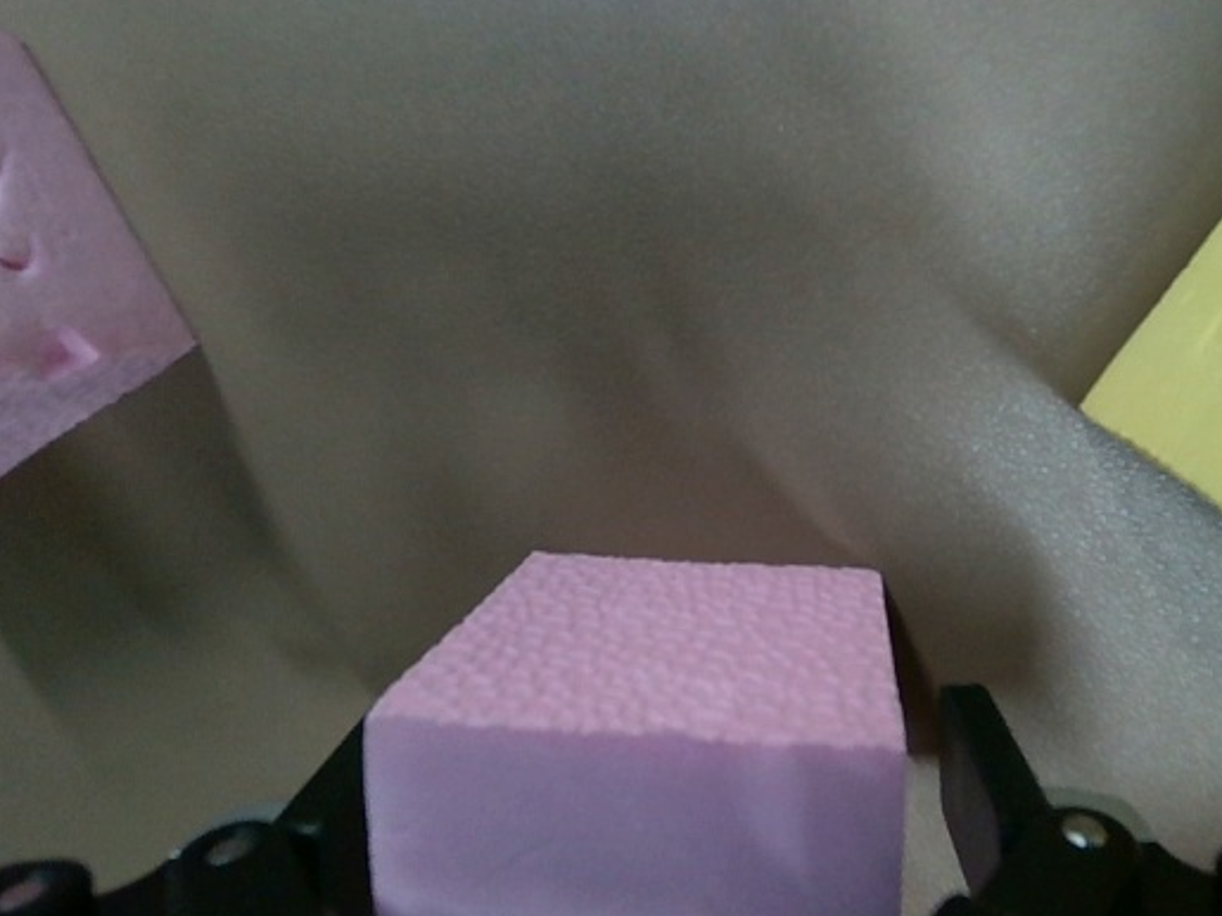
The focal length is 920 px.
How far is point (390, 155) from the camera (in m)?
0.151
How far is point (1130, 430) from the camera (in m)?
0.119
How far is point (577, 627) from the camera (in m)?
0.120
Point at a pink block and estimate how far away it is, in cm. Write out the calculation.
Position in the image: (651, 746)
Edge pixels: (366, 743), (902, 743)
Size in pixels = 902 - 366 = 536 px
True size ~ 5.6 cm
Depth = focal length * true size / size in pixels = 920 * 5.6 / 536 = 9.6 cm
